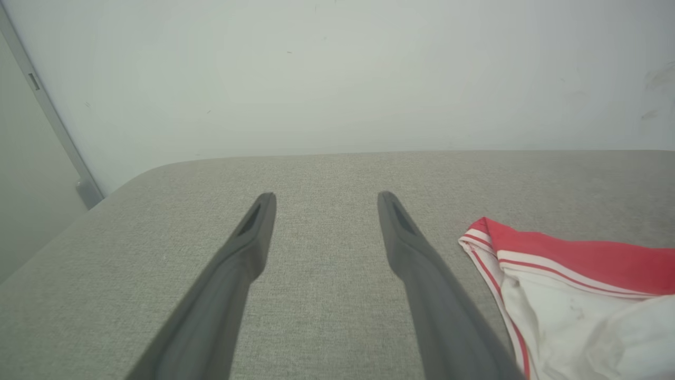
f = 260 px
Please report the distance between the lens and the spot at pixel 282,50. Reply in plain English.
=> The depth is 53.4 cm.
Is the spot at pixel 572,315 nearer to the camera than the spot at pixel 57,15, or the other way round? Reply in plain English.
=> The spot at pixel 572,315 is nearer the lens.
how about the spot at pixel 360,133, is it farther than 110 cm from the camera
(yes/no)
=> No
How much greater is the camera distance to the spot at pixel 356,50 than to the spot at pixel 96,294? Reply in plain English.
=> Around 30.6 cm deeper.
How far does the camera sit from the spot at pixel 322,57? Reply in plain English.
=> It's 53.8 cm away.
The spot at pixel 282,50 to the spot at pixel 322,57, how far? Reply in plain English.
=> I get 8.5 cm.
